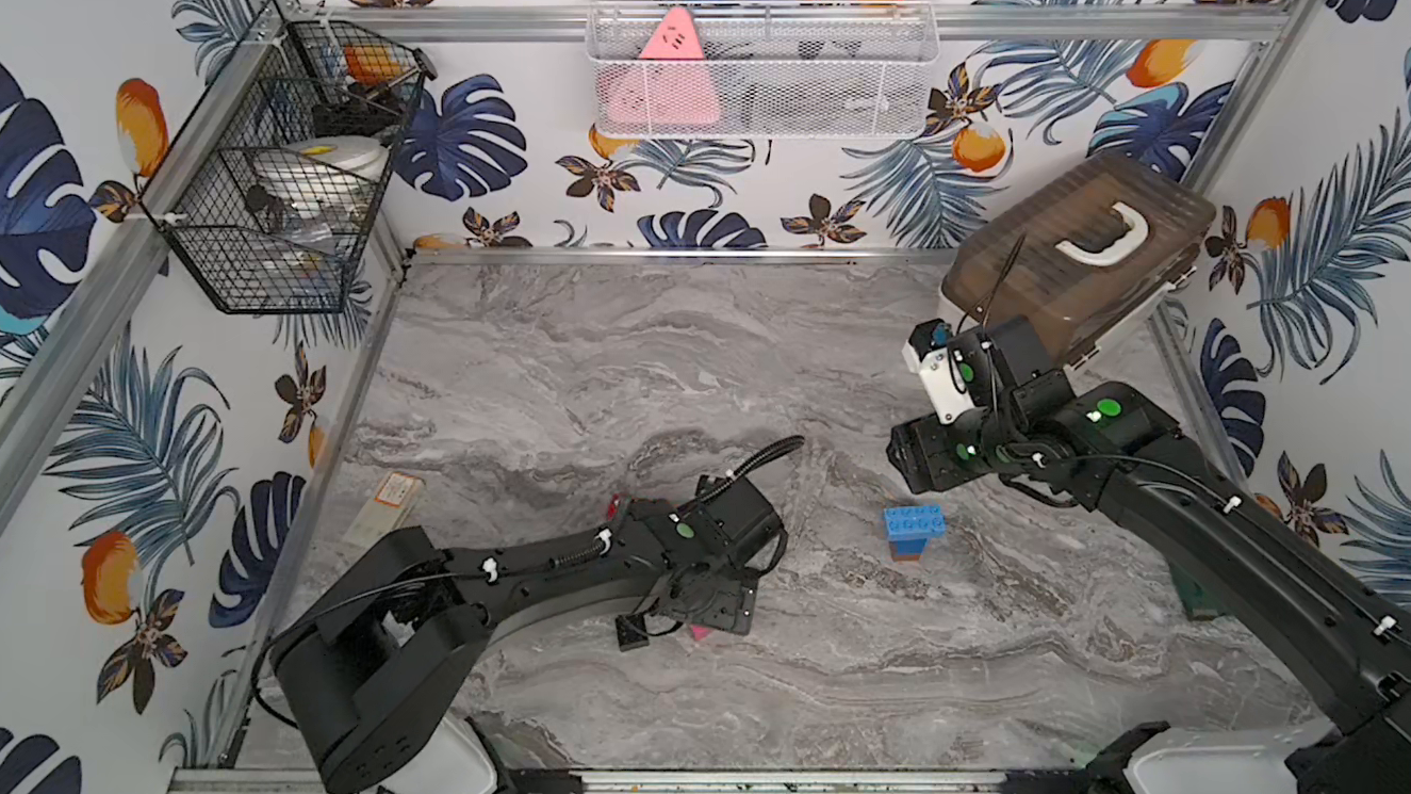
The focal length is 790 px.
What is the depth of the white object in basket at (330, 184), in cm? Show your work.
Physical size ≈ 11.0 cm
Edges: (276, 184), (383, 184)
Size in pixels = 383 − 276 = 107 px
Distance from the camera = focal length × physical size ÷ size in pixels = 790 × 11.0 ÷ 107 = 81.2 cm
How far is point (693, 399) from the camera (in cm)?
107.9
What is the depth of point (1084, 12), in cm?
96.5
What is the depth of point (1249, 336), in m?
1.043
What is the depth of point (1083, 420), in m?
0.547
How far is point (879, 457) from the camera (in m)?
1.021
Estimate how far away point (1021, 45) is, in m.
0.999
